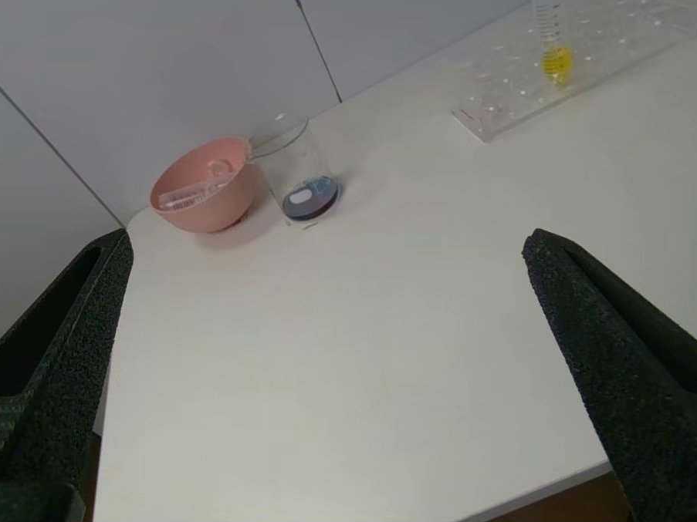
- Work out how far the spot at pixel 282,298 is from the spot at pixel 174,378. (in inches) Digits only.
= 5.5
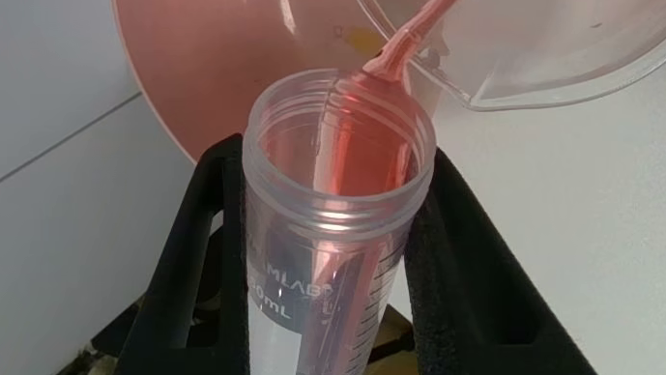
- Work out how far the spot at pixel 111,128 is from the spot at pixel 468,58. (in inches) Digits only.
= 14.6
